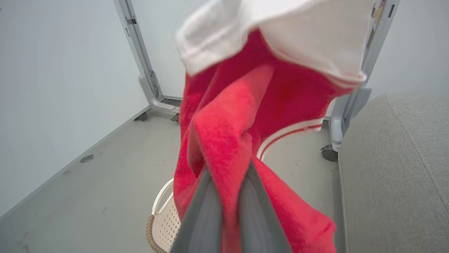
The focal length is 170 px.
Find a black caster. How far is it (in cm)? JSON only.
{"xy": [329, 155], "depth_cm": 64.9}
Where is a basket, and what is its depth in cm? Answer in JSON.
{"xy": [164, 222], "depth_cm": 42.6}
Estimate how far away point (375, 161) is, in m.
0.316
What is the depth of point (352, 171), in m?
0.396
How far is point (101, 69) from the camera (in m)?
0.697
